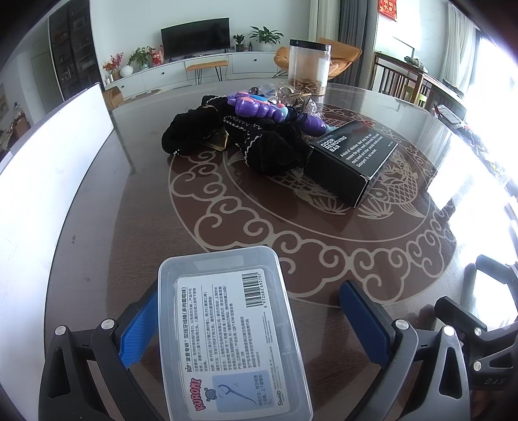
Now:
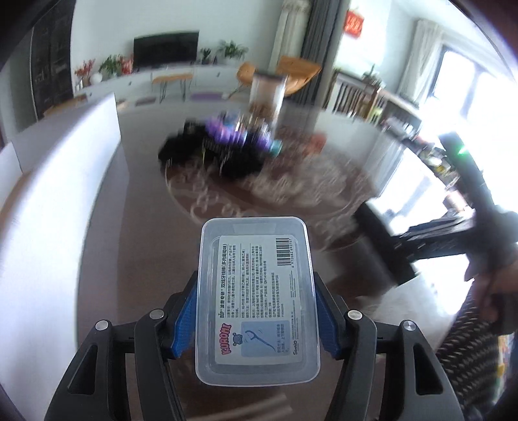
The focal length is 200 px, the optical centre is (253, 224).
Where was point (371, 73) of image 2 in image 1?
[412, 58]
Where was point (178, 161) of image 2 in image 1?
[188, 152]
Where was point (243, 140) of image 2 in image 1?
[278, 117]
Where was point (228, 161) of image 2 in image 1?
[254, 150]
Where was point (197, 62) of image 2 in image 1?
[232, 49]
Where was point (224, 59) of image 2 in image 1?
[259, 44]
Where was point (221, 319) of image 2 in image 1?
moved
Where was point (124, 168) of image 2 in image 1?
[125, 163]
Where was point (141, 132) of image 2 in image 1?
[155, 117]
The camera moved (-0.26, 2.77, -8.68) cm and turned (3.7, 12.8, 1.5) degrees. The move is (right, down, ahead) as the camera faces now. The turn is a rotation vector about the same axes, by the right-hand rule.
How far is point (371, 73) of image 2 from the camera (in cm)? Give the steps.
In image 1: (412, 58)
Lens distortion: too large to triangulate
Estimated depth: about 176.1 cm
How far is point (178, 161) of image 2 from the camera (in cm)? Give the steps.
In image 1: (188, 152)
Lens distortion: too large to triangulate
Estimated depth: about 27.6 cm
